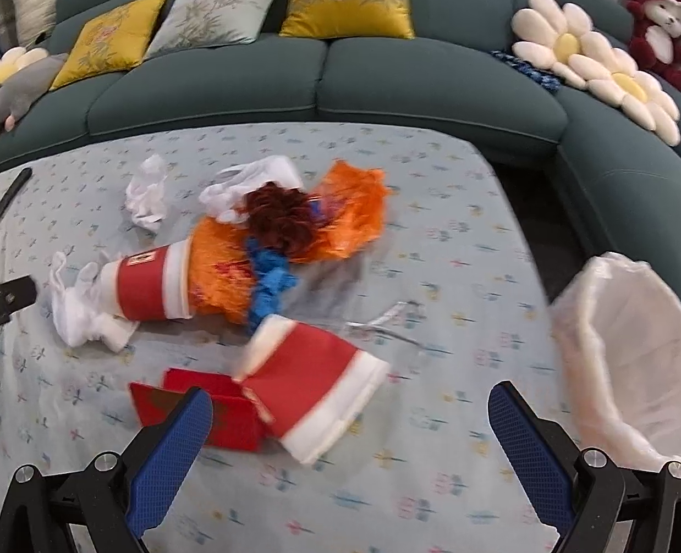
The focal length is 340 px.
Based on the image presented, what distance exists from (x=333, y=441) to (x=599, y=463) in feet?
0.611

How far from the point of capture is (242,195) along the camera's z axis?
30.0cm

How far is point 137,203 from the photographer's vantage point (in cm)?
31.7

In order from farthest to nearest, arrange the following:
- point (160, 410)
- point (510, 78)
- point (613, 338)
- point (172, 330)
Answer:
point (510, 78)
point (613, 338)
point (172, 330)
point (160, 410)

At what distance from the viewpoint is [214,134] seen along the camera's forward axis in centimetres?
44.9

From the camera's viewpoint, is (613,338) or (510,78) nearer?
(613,338)

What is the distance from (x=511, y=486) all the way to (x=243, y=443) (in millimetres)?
194

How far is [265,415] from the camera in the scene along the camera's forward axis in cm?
19.8

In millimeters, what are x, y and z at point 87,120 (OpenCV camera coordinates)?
(-760, -479, 733)

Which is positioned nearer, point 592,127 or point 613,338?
point 613,338

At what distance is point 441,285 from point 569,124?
2.744ft

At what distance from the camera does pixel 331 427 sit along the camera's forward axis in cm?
19.6

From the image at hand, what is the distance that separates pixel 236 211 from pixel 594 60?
1451 millimetres

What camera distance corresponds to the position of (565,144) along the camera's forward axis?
0.738 meters

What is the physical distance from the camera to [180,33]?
81.9 cm

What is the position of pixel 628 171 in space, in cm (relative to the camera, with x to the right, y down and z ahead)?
(67.9, -26.5, 56.8)

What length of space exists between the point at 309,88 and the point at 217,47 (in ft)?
1.348

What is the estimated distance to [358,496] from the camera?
0.631ft

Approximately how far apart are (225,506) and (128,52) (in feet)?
4.368

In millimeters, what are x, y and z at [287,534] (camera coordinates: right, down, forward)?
(-36, 167, 174)

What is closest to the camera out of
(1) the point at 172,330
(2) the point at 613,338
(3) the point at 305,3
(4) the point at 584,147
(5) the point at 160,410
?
(5) the point at 160,410

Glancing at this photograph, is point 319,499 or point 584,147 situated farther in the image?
point 584,147

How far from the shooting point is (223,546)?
16.4cm
